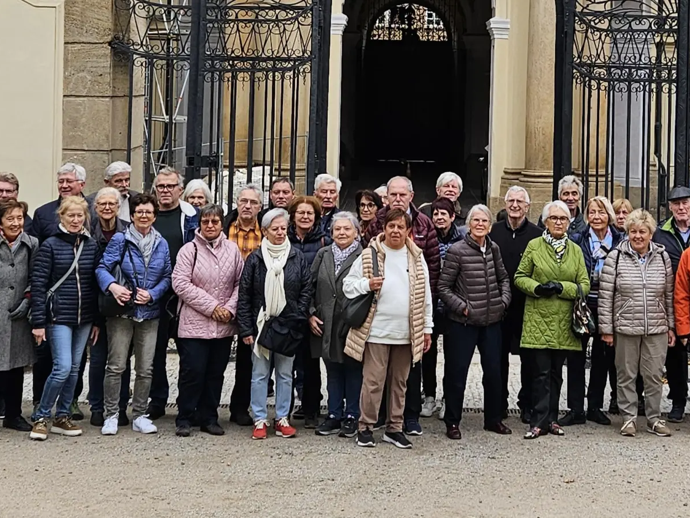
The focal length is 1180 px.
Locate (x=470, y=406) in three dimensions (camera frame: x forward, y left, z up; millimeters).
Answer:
(8162, -869, -1020)

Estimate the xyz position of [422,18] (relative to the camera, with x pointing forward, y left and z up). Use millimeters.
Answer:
(30280, -1985, 6161)

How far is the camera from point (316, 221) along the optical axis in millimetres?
7390

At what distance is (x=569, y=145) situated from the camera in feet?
30.2

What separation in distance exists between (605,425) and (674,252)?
1207mm

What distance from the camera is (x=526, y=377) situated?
7.52 meters

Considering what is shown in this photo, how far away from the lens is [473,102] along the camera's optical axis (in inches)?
996

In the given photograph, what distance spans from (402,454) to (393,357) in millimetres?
592

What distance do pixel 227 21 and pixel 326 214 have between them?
94.0 inches

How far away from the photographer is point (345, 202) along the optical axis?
64.3 feet

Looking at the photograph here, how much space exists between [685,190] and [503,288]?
1.50 metres

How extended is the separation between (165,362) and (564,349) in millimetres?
2659

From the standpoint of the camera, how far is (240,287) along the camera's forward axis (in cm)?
709

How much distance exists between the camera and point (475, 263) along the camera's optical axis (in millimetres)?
7146

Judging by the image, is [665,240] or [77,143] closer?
[665,240]

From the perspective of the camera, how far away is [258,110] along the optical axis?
1748 cm

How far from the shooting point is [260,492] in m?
5.95

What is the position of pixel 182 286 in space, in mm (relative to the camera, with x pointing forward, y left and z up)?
(7025, 969, -166)

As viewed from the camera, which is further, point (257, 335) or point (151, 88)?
point (151, 88)

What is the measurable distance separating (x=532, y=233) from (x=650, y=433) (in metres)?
1.45

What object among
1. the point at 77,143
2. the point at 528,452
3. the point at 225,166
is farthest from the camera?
the point at 225,166

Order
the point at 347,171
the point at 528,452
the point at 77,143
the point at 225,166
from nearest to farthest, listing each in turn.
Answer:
the point at 528,452 < the point at 77,143 < the point at 225,166 < the point at 347,171
